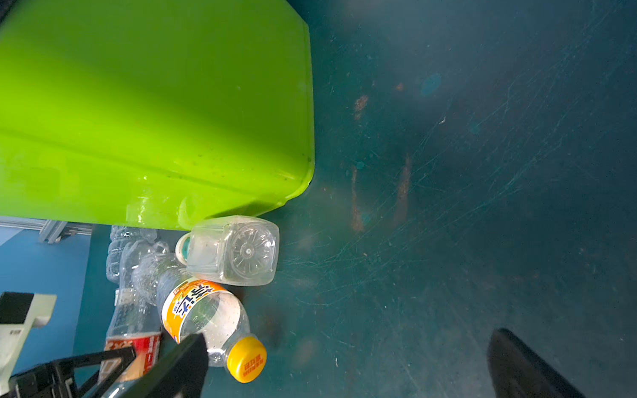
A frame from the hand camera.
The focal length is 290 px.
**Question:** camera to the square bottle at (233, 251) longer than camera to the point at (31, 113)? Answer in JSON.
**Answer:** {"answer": true}

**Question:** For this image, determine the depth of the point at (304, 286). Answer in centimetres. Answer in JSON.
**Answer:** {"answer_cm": 27.4}

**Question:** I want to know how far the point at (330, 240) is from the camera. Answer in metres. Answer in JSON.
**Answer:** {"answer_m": 0.264}

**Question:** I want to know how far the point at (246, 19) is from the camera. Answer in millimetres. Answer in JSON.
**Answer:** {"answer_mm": 262}

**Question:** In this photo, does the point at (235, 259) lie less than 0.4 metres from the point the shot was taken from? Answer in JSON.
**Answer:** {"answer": true}

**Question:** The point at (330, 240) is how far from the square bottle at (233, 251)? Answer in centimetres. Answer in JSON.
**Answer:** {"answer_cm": 8.7}

